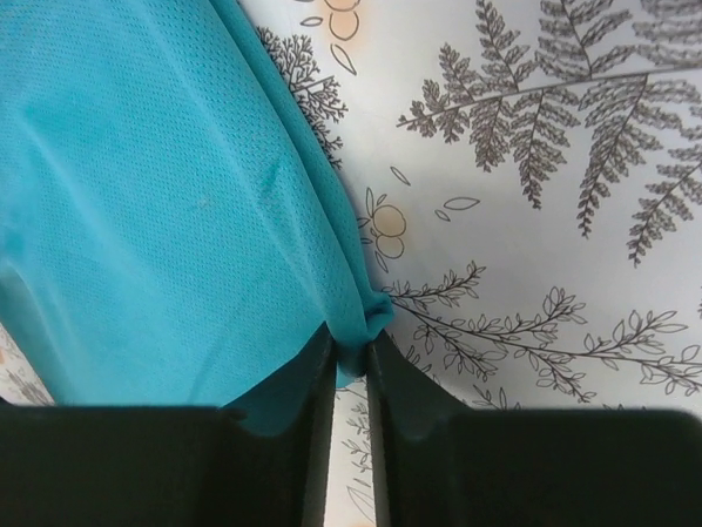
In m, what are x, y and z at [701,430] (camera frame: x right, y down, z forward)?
(0.025, 0.012, 0.032)

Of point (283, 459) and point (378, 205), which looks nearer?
point (283, 459)

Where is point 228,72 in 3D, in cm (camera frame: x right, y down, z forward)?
(-3.3, -5.1, 12.4)

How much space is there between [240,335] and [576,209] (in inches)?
4.72

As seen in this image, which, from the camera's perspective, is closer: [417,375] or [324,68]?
[417,375]

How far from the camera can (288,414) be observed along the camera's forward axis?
0.243ft

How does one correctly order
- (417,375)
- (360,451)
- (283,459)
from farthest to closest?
1. (360,451)
2. (417,375)
3. (283,459)

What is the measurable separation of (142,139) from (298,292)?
0.073 meters

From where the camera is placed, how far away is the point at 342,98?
0.406 ft

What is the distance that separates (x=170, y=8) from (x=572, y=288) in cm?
12.7

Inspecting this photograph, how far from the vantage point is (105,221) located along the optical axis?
7.05 inches

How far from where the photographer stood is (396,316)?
14.5cm

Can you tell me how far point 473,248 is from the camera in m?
0.123

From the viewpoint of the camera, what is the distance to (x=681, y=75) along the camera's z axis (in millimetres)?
88

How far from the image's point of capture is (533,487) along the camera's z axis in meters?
0.030

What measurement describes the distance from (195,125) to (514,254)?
3.97 inches

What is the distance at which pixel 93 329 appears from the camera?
8.42 inches

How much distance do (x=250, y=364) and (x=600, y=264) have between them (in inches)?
4.93

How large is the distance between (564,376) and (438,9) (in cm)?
9.9

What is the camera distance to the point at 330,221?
13.4cm

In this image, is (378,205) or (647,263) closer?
(647,263)

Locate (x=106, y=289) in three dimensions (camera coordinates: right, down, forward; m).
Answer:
(-0.106, 0.011, 0.199)

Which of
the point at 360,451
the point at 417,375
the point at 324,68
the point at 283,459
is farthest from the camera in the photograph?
the point at 360,451
